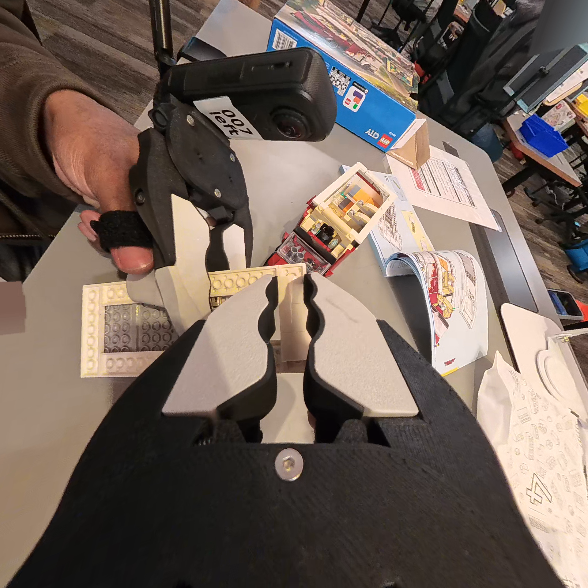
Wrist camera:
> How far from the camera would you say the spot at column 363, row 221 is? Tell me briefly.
The spot at column 363, row 221 sits about 26.2cm away.
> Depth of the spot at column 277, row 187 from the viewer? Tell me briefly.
32.6cm.
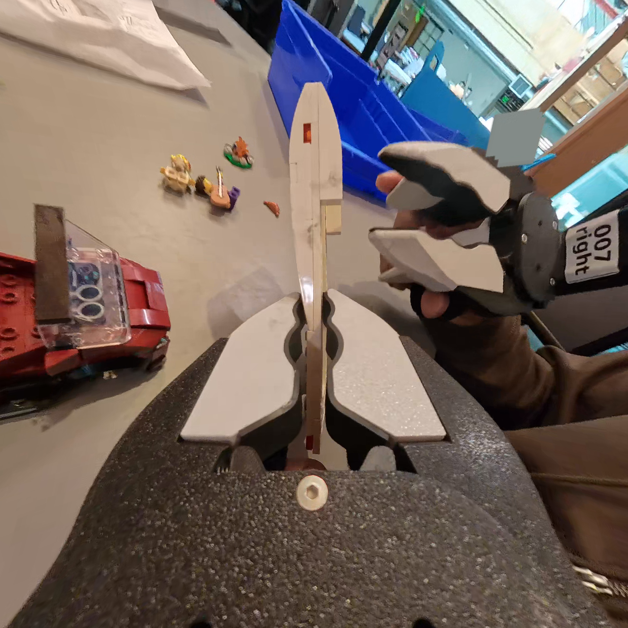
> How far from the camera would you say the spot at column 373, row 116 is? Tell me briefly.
The spot at column 373, row 116 sits about 51.9cm away.
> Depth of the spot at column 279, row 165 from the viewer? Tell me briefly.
33.3cm.
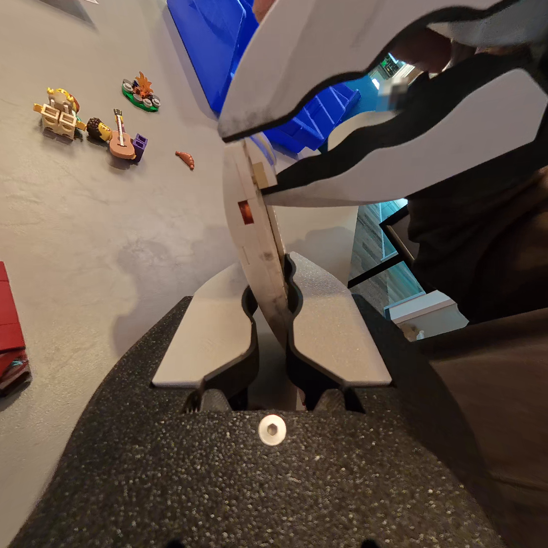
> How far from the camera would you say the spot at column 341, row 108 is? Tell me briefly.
The spot at column 341, row 108 sits about 38.2cm away.
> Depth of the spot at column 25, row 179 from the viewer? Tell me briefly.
13.0cm.
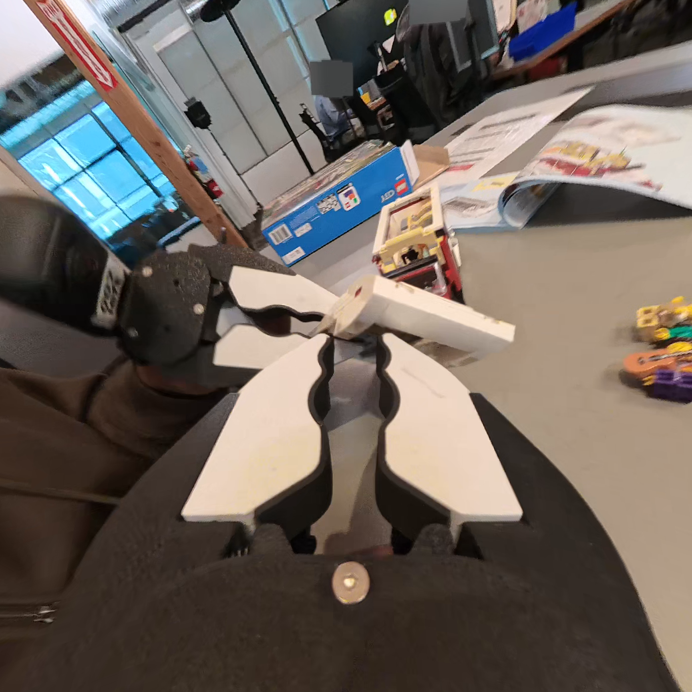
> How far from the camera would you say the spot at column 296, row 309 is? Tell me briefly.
The spot at column 296, row 309 sits about 20.5cm away.
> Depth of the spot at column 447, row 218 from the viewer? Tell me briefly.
41.8cm.
